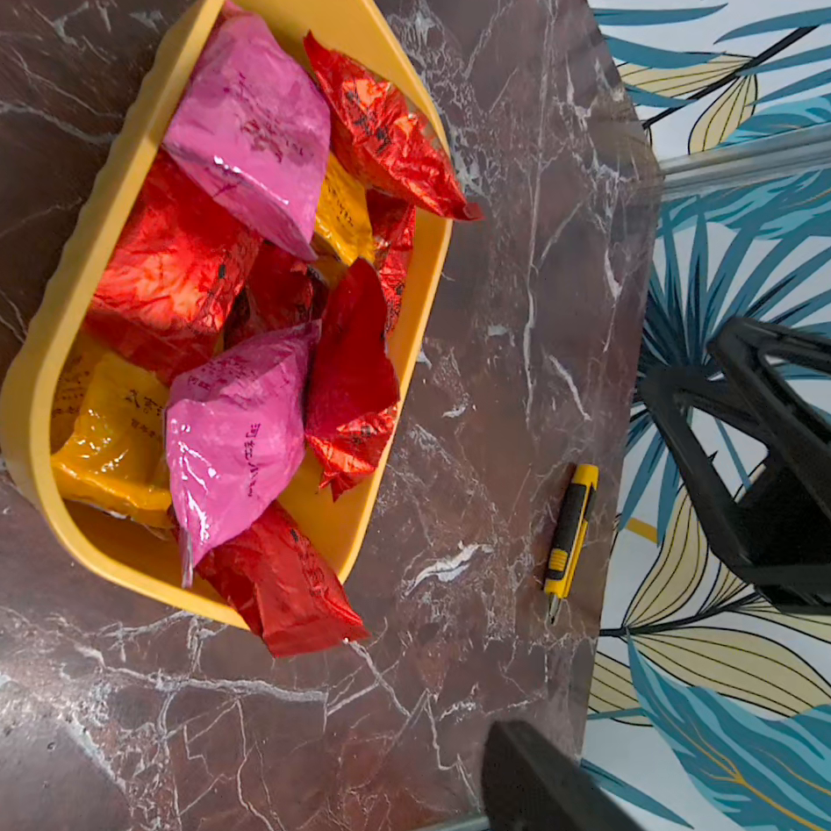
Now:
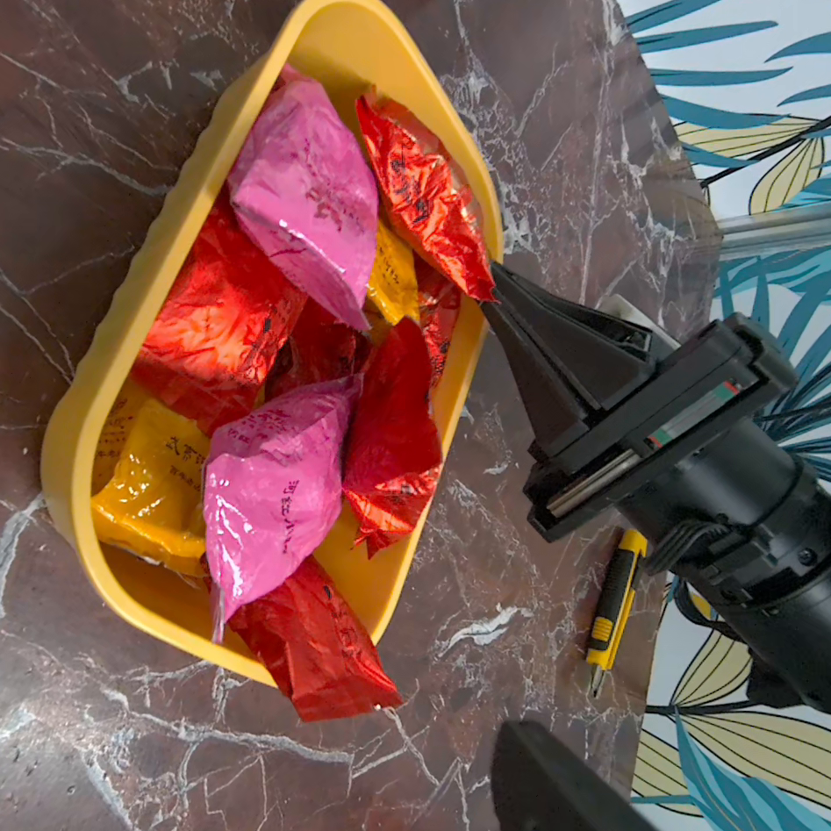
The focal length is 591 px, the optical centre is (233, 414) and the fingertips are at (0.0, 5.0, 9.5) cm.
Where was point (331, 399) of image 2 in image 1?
[289, 344]
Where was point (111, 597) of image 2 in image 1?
[80, 552]
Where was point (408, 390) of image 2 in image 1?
[364, 332]
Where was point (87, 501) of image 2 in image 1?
[47, 459]
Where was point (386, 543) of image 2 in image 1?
[349, 485]
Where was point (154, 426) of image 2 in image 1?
[111, 380]
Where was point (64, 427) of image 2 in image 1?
[19, 385]
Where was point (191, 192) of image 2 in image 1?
[135, 138]
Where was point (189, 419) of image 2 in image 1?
[147, 371]
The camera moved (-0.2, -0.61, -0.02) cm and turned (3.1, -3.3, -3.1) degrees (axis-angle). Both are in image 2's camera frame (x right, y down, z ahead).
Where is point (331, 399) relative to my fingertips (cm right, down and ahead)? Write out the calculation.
Same point in image 1: (289, 344)
Lens distortion: small, but non-square pixels can throw off triangulation
Depth ≈ 22.9 cm
Right of the camera = (x − centre x) × depth / focal length = (331 − 233) × 22.9 / 591 = 3.8 cm
Down from the camera = (y − centre y) × depth / focal length = (399 − 414) × 22.9 / 591 = -0.6 cm
Offset = (right, down, depth) − fingertips = (3.8, -0.6, 22.9) − (0.0, 5.0, 9.5) = (3.8, -5.6, 13.4) cm
Would closing now pinch that exact spot? no
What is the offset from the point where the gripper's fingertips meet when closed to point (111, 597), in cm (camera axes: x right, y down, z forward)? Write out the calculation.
Same point in image 1: (80, 552)
Lens distortion: small, but non-square pixels can throw off triangulation
Depth ≈ 17.5 cm
Right of the camera ≈ -3.6 cm
Down from the camera ≈ 5.1 cm
Offset = (right, down, depth) − fingertips = (-3.6, 5.1, 17.5) − (0.0, 5.0, 9.5) = (-3.6, 0.1, 8.0) cm
Would closing now pinch that exact spot? no
